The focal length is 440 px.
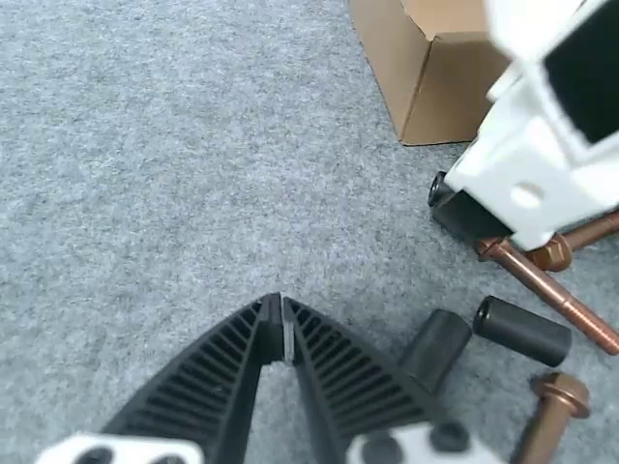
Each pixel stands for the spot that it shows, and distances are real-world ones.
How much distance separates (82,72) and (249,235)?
0.526ft

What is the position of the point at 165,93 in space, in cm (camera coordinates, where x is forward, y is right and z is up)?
(26.5, -8.6, 8.4)

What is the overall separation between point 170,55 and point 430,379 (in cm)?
24.8

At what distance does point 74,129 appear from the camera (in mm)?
246

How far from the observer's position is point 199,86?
0.269 m

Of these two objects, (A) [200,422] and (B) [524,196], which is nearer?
(A) [200,422]

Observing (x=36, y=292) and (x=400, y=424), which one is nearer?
(x=400, y=424)

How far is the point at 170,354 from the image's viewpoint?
0.181 m

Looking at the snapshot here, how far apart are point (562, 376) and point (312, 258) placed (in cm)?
11.2

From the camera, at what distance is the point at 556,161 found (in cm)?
13.0

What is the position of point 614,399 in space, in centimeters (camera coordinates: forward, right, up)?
(18.0, 12.7, -6.9)

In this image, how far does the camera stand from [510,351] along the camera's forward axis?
189 mm

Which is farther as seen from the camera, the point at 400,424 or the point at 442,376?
the point at 442,376

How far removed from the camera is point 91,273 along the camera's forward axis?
0.652 feet

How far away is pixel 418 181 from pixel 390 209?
26 mm

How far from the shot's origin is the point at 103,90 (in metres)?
0.264

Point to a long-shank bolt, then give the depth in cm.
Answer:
[556,295], 19.5 cm

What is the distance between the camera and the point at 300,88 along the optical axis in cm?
27.5
